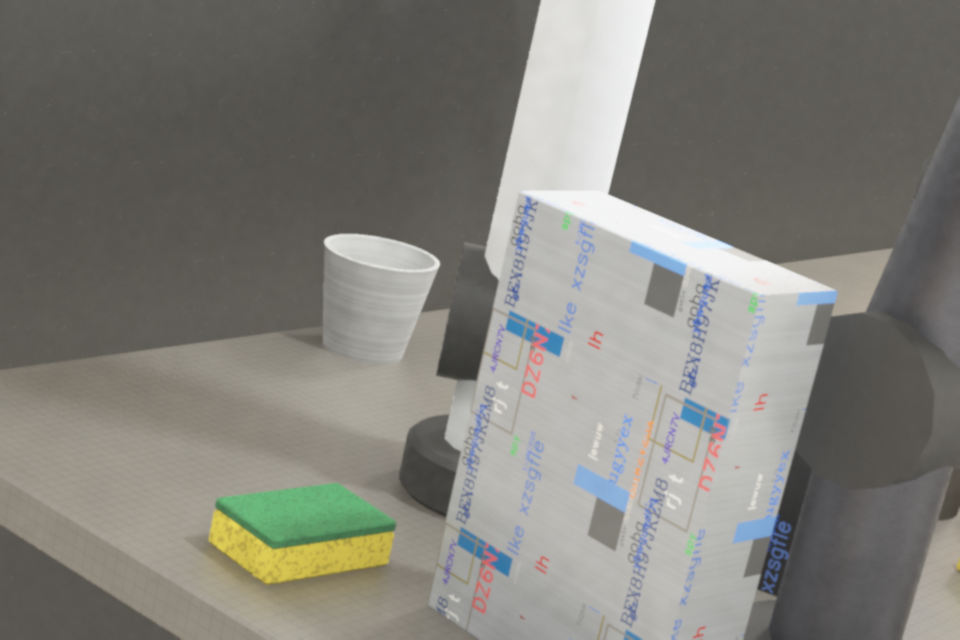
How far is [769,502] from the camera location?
92.5cm

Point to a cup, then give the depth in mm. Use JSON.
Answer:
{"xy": [373, 296], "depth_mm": 1379}

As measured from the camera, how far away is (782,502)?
1.130 meters

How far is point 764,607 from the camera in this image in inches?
40.62

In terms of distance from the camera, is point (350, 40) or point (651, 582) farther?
point (350, 40)

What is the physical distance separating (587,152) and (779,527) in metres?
0.248

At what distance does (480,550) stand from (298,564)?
0.324ft

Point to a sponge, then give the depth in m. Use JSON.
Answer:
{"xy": [301, 532], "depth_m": 1.018}

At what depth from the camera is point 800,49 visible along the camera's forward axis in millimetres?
2144

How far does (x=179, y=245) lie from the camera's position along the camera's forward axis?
1.498 m

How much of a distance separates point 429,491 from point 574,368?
0.234 metres

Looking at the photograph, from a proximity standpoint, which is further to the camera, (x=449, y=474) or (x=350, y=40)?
(x=350, y=40)

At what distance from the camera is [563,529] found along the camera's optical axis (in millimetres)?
954

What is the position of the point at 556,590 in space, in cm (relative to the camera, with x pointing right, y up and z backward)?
(3.8, -13.4, -96.0)

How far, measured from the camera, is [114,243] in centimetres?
144.4

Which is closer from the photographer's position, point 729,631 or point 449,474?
point 729,631

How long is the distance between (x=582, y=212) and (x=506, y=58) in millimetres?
811

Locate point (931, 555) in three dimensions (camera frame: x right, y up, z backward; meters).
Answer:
(0.295, -0.154, -1.265)

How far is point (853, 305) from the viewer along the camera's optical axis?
1895mm
